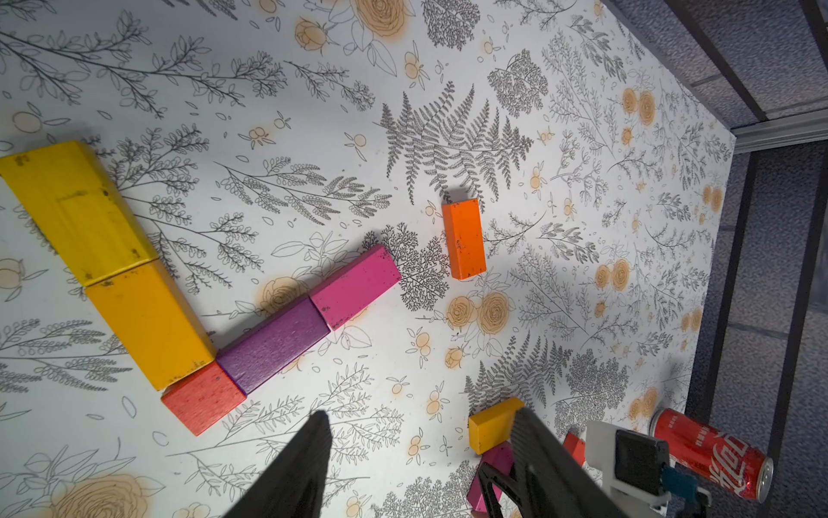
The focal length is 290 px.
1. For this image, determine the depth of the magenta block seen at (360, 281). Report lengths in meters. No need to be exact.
~0.20 m.
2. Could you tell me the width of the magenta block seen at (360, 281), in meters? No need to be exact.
~0.03 m.
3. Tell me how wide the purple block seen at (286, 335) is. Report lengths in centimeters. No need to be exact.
~3 cm.
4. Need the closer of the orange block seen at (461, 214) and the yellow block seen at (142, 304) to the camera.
The yellow block.
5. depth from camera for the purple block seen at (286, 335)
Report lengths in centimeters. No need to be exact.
~18 cm.
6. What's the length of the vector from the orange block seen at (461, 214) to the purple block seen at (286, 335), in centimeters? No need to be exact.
~15 cm.
